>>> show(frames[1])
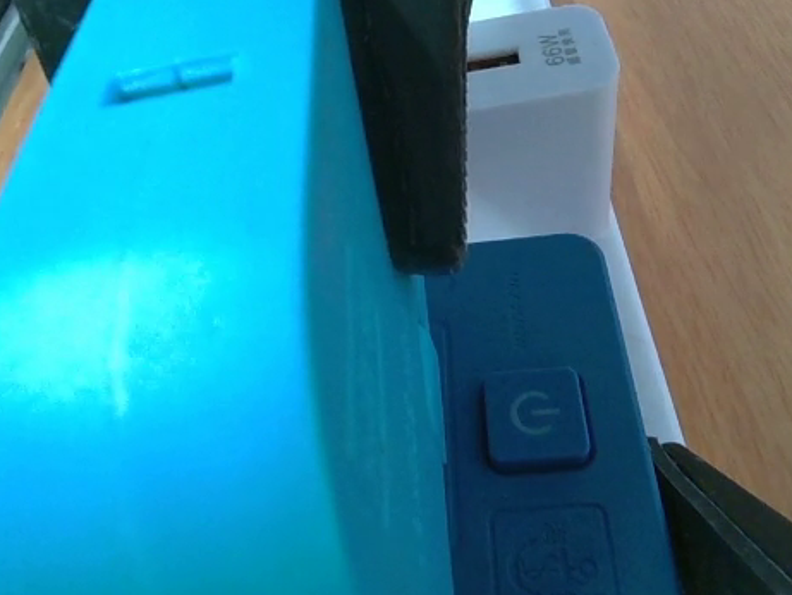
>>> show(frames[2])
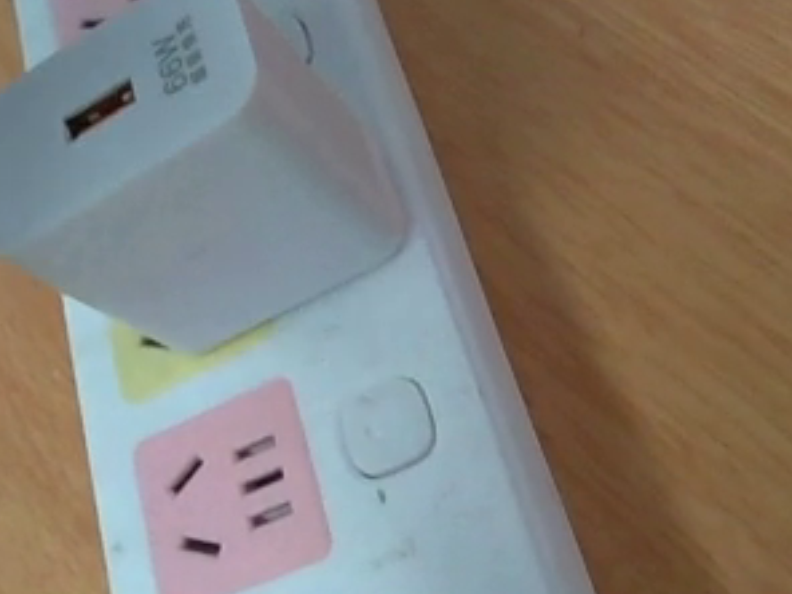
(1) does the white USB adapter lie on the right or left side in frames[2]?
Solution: left
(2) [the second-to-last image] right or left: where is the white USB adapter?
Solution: right
